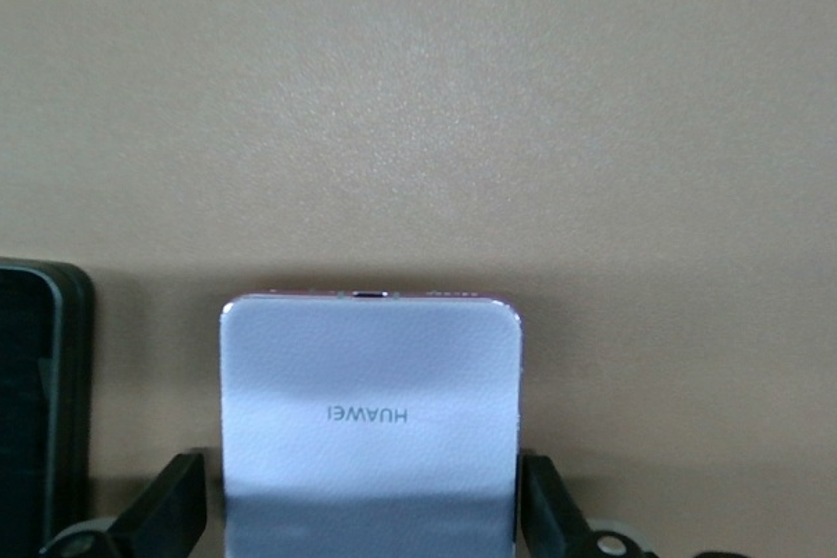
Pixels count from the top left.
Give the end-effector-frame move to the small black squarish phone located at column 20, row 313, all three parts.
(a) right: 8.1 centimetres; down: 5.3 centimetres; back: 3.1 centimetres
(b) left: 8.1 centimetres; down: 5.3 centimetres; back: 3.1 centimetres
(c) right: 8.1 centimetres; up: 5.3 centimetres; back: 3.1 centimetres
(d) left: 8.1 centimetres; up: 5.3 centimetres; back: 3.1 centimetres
d

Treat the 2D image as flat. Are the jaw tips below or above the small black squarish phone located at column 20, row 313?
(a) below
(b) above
a

